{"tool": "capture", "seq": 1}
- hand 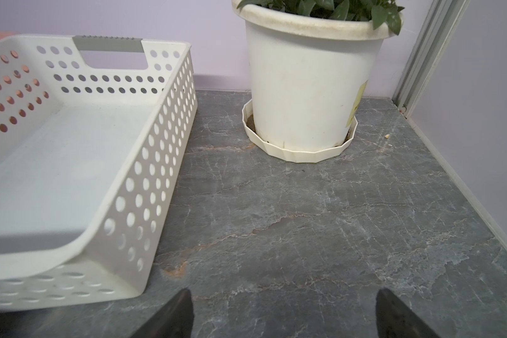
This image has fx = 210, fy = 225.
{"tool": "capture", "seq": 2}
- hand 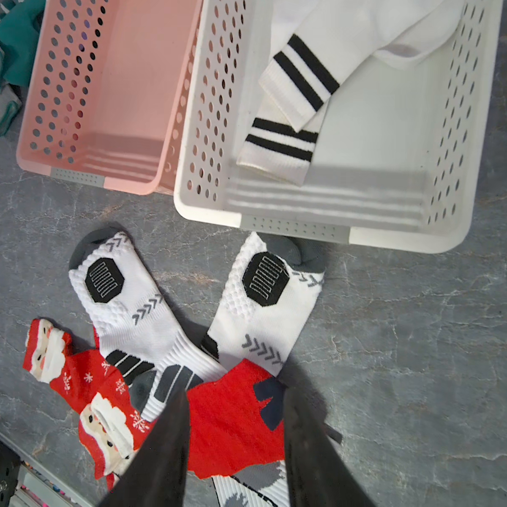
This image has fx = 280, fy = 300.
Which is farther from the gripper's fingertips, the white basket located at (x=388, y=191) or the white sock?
The white basket
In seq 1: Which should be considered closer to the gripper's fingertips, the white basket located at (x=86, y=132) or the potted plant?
The potted plant
